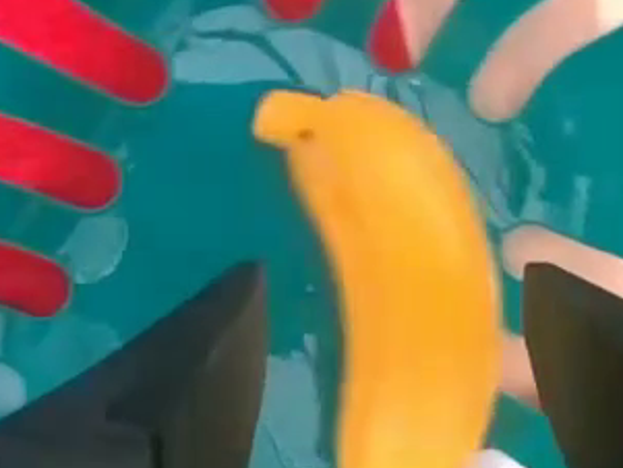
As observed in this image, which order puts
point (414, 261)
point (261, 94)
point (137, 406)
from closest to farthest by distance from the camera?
point (137, 406) → point (414, 261) → point (261, 94)

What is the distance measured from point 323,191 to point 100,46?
0.193ft

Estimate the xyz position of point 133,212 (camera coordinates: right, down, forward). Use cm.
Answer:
(-4.0, -0.5, 15.4)

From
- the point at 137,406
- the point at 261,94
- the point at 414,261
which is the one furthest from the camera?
the point at 261,94

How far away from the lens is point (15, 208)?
0.494 ft

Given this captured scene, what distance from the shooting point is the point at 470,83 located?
146mm

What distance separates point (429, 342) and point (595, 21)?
0.225 ft

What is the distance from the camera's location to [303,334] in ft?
0.528

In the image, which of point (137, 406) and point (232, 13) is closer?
point (137, 406)

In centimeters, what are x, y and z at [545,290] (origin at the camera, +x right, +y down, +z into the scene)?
(3.3, 0.8, 9.4)

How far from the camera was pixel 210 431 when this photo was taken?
0.081 m

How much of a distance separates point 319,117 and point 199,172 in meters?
0.036

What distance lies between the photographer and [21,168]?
0.484 feet

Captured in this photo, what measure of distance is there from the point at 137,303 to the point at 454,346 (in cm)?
7.2

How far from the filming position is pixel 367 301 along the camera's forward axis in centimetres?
12.9

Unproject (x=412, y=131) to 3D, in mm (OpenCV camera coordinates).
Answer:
(20, -20, 131)

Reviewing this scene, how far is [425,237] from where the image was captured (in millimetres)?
127

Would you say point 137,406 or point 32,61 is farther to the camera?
point 32,61

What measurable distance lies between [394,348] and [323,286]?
0.114 ft

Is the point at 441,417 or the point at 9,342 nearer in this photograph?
the point at 441,417

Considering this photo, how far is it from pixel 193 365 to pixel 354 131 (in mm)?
69

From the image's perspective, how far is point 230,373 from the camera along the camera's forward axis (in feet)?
0.290

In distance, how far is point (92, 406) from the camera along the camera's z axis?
0.063 m
